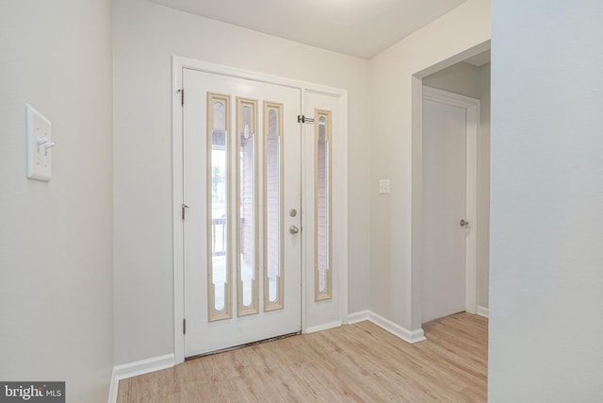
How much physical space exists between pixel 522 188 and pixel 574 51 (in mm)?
364

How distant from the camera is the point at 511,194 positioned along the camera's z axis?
0.85 metres

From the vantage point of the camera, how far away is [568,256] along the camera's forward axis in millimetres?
730

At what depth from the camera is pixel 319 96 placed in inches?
100

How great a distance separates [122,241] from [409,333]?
2.30 meters

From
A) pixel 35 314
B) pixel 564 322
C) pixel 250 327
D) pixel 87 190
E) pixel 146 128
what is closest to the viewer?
pixel 35 314

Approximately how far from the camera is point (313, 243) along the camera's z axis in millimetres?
2529

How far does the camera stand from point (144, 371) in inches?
74.7

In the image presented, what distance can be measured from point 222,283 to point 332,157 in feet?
4.71

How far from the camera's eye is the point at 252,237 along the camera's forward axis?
7.47 feet

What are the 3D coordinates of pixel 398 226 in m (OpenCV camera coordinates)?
(0.85, 0.22, 2.49)

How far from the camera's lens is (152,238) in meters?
1.94

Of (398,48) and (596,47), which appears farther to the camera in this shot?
(398,48)

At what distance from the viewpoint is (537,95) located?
2.60ft

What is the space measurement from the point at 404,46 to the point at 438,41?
0.34m

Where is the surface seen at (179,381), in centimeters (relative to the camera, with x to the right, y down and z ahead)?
(-79, 116, 182)

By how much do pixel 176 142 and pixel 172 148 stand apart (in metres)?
0.05

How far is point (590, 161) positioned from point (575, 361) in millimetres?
507

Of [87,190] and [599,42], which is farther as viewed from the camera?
[87,190]

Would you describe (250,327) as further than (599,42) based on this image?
Yes

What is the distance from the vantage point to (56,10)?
75 cm

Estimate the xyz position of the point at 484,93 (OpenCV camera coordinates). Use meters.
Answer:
(1.92, -1.12, 2.95)

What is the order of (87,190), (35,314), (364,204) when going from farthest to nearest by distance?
(364,204)
(87,190)
(35,314)
